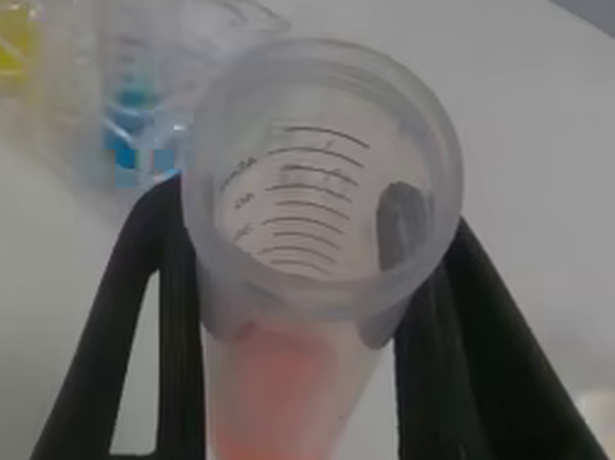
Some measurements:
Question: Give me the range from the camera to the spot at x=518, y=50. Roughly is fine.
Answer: 425 millimeters

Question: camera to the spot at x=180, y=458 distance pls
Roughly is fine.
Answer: 78 millimeters

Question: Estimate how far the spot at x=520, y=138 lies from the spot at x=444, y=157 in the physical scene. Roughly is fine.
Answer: 312 millimeters

